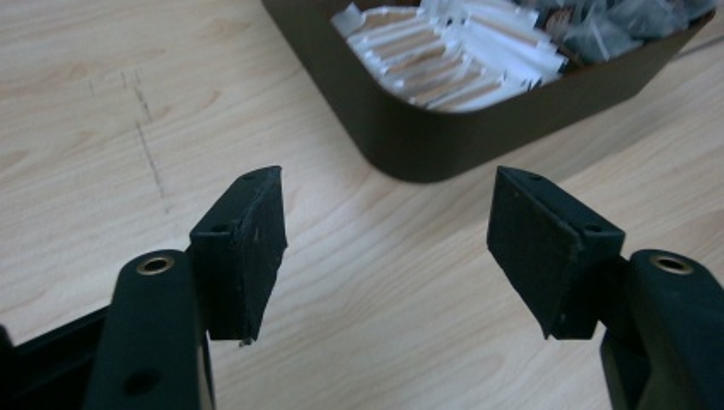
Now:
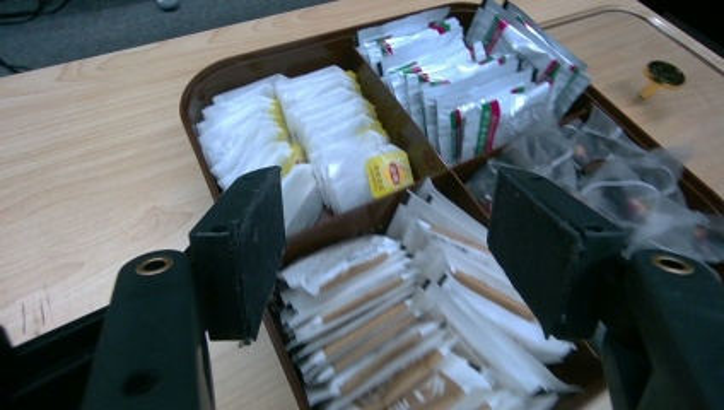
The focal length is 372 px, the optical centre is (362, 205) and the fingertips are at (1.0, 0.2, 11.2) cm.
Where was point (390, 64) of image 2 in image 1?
out of view
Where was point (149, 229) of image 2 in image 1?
[215, 32]
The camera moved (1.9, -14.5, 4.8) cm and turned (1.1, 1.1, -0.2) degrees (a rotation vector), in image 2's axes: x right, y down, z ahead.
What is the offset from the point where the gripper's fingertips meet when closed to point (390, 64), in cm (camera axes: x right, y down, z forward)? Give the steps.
Match in image 1: out of view, so can't triangulate
Depth ≈ 25.6 cm
Right of the camera = (x - centre x) * depth / focal length = (390 - 362) * 25.6 / 372 = 1.9 cm
Down from the camera = (y - centre y) * depth / focal length = (64 - 205) * 25.6 / 372 = -9.7 cm
Offset = (right, down, depth) - fingertips = (1.9, -9.7, 25.6) - (1.0, 0.2, 11.2) = (0.9, -9.9, 14.4) cm
Between the fingers? no
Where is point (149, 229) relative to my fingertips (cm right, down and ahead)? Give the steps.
Match in image 1: (215, 32)
Lens distortion: small
Corrected for the turn = (215, 32) rotated by (-1.1, -1.1, 0.2) degrees = (209, 39)
Shift in y = 39 - 229 = -190 px
Pixels from centre = 39 - 205 = -166 px
Depth = (focal length * move down - pixels from centre * move ahead) / shift = (372 * (-14.5) - (-166) * 4.8) / (-190) = (-5394 - (-796.8)) / (-190) = -4597.2 / (-190) = 24.2 cm
Right of the camera = (x - centre x) * depth / focal length = (149 - 362) * 24.2 / 372 = -13.9 cm
Down from the camera = (y - centre y) * depth / focal length = (229 - 205) * 24.2 / 372 = 1.6 cm
Offset = (right, down, depth) - fingertips = (-13.9, 1.6, 24.2) - (1.0, 0.2, 11.2) = (-14.9, 1.4, 13.0) cm
Between the fingers? no
